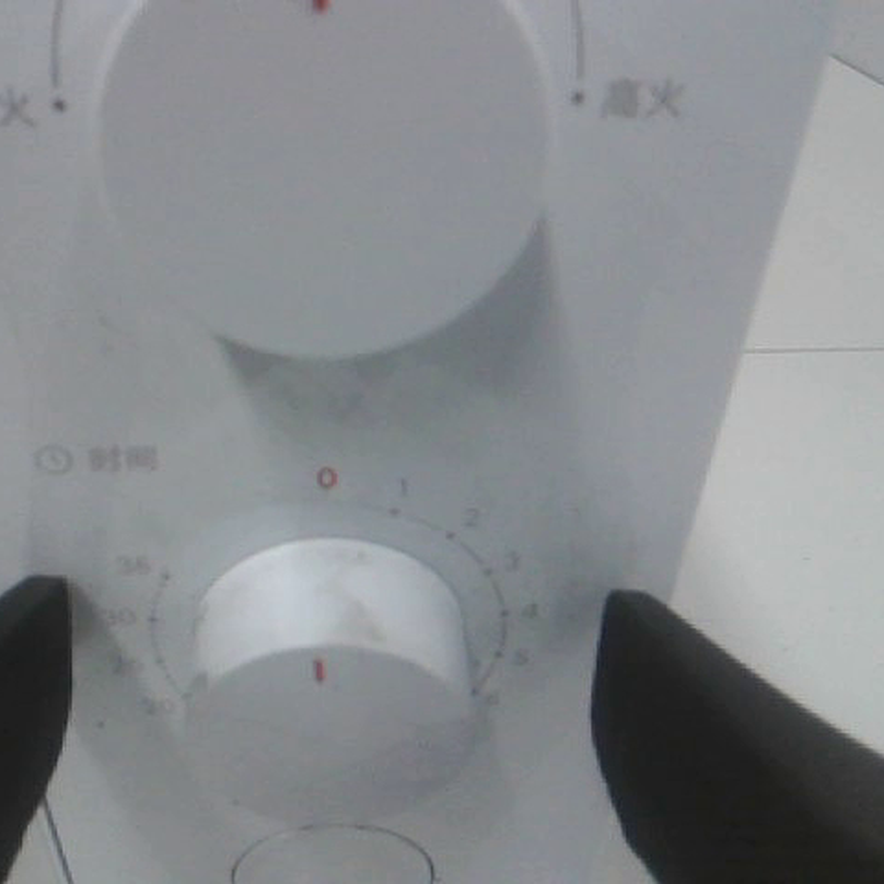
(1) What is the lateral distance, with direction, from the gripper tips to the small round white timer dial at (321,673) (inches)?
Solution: 0.1 inches left.
